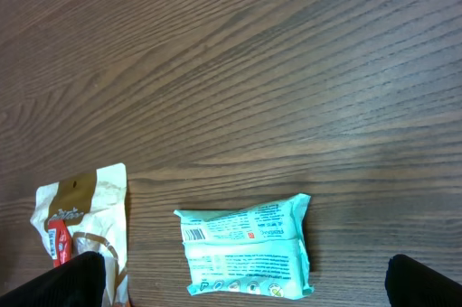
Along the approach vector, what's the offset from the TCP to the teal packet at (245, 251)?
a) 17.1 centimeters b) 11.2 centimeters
b

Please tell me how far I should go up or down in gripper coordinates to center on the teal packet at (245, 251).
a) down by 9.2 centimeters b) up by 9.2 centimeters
a

